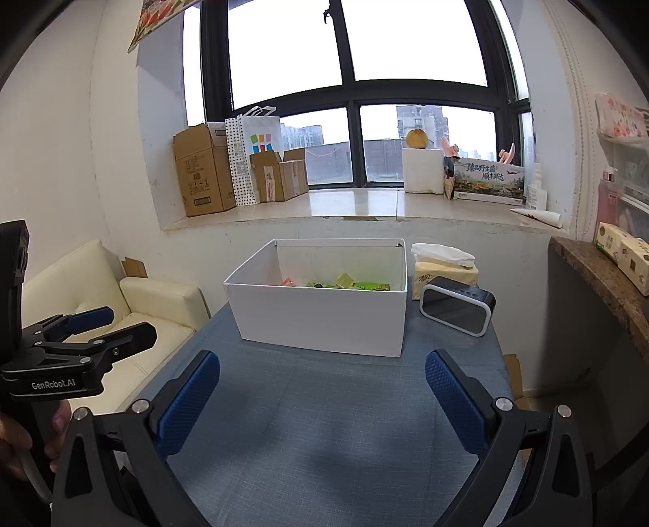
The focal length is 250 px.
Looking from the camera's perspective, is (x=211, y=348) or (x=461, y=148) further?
(x=461, y=148)

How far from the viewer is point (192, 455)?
0.230 metres

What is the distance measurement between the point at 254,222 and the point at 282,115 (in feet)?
2.370

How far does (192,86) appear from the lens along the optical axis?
87.9cm

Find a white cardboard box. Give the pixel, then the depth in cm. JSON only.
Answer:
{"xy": [319, 320], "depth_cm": 36.3}

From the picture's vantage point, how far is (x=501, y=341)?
2.129ft

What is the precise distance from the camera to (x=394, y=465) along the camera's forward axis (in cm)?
21.1

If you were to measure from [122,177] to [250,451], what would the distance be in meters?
1.194

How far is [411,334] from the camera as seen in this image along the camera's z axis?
0.402 m

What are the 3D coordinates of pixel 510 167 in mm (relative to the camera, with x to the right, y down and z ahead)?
(690, -410, 640)

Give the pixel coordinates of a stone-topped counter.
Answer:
(600, 279)

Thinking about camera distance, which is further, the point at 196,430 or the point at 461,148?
the point at 461,148

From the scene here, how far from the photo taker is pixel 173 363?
385 mm

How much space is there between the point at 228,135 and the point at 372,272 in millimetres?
826

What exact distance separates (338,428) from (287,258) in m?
0.390

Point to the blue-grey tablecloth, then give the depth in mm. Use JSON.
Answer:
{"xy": [324, 405], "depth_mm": 301}

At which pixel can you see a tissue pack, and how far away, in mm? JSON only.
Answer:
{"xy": [443, 266], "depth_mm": 439}

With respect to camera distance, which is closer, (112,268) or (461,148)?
(461,148)

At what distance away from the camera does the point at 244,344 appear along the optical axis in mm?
425

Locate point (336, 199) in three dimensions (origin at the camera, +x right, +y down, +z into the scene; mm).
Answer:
(60, -287, 854)

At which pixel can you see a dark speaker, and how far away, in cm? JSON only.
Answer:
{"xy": [455, 303], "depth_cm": 37.6}

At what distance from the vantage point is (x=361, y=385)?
1.065 feet
